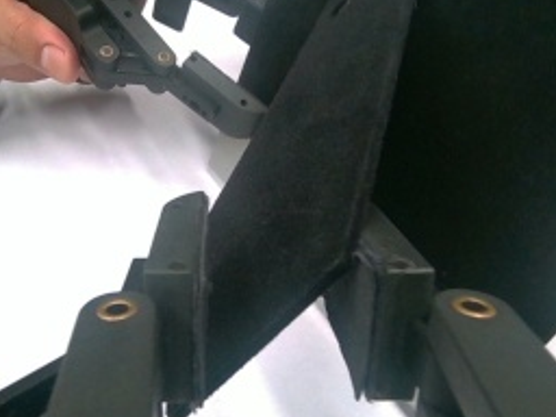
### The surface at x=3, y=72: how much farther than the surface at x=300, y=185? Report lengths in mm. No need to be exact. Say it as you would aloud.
One hundred thirty-nine millimetres.

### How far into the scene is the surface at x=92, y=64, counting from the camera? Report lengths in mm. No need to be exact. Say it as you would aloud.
One hundred ninety millimetres.

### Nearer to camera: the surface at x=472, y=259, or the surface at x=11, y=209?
The surface at x=472, y=259.

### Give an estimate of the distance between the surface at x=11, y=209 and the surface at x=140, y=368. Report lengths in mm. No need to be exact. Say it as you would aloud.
Two hundred six millimetres.

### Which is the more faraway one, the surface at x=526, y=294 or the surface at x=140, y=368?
The surface at x=526, y=294.

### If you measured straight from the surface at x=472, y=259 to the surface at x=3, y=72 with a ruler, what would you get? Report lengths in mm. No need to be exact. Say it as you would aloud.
Two hundred forty millimetres.

